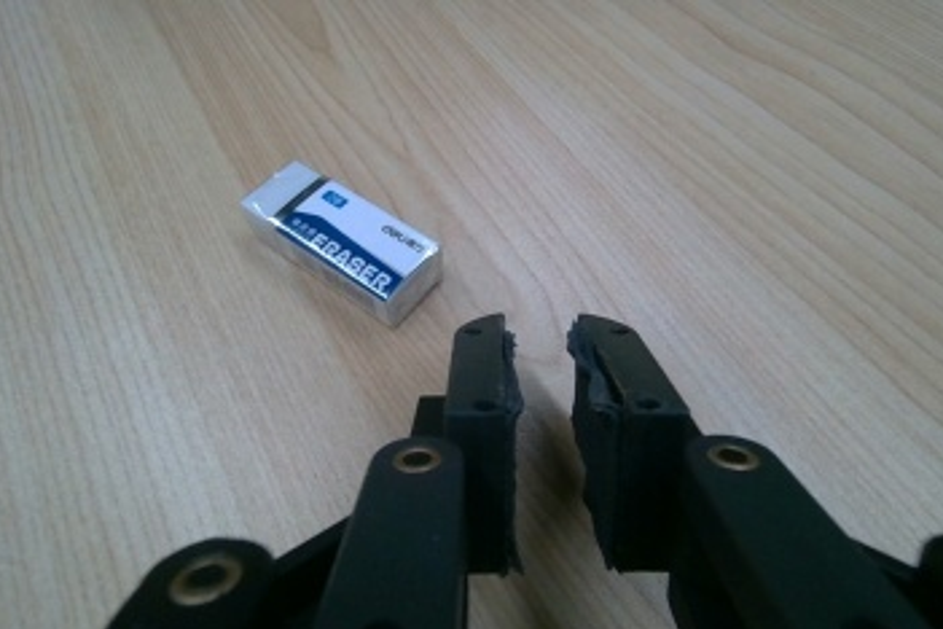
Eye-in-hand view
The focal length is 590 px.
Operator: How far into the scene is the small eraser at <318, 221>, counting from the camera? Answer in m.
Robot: 0.120m
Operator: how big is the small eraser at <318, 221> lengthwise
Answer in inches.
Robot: 1.7in
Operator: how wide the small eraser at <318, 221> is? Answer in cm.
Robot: 1.8cm
